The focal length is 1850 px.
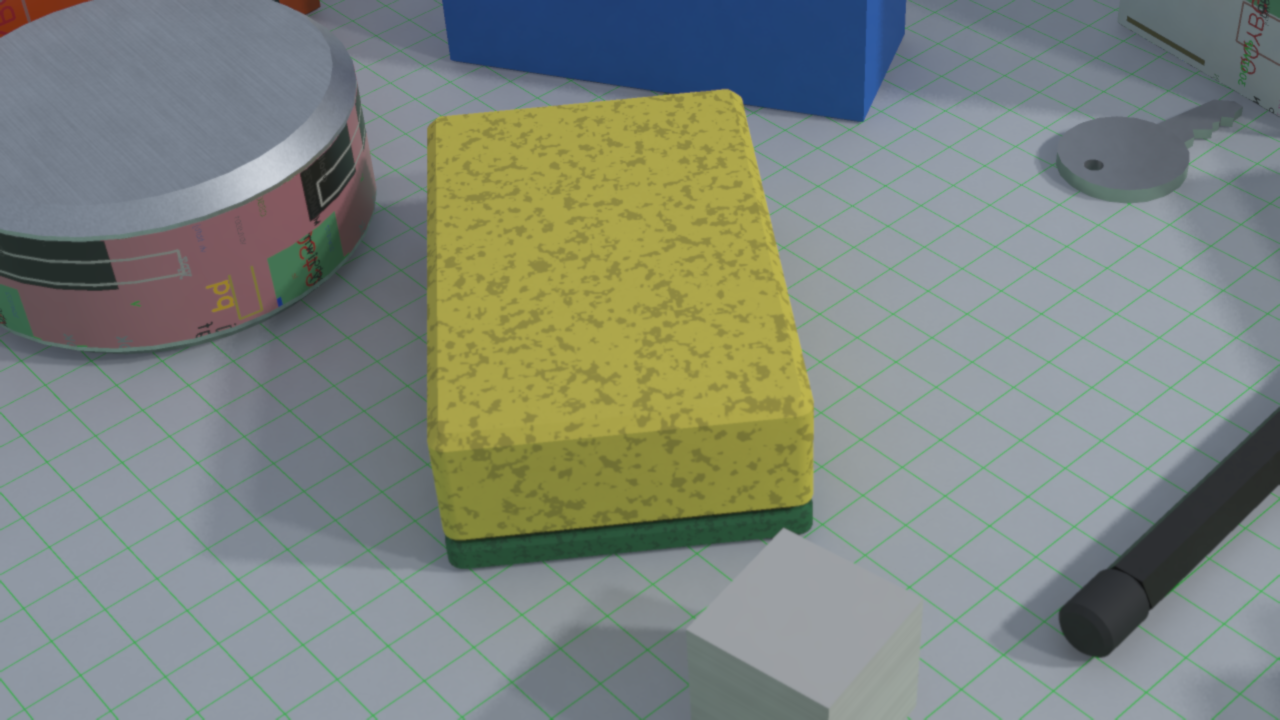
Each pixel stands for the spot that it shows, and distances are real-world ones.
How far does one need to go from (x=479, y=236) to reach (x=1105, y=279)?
121 mm

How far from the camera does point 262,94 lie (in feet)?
1.163

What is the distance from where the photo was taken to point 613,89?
0.414 m

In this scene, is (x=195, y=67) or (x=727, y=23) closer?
(x=195, y=67)

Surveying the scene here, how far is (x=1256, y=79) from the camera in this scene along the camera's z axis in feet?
1.285

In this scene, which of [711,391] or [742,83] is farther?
[742,83]

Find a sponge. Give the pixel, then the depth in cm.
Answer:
[609,334], 30.3 cm

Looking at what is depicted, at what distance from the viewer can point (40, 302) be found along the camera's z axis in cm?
34.2

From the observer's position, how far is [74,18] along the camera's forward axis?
0.381 m

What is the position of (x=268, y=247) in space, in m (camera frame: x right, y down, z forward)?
(-0.069, -0.021, 0.344)

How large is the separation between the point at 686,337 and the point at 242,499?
8.4 cm

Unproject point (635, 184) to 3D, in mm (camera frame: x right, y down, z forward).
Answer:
(-1, -32, 335)

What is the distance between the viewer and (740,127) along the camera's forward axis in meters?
0.347

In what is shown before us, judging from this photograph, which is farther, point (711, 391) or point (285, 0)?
point (285, 0)

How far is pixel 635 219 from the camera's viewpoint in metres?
0.327

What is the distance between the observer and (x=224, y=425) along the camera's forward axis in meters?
0.336

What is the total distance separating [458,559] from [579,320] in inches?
1.73

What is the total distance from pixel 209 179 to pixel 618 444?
0.098 meters
